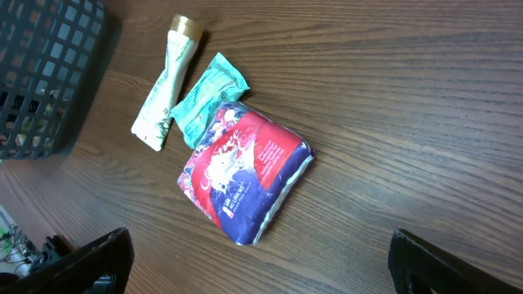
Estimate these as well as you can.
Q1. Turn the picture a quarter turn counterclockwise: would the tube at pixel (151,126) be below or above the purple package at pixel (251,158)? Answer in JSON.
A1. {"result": "below"}

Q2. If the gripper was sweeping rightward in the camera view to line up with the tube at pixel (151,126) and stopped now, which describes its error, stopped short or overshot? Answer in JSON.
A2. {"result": "overshot"}

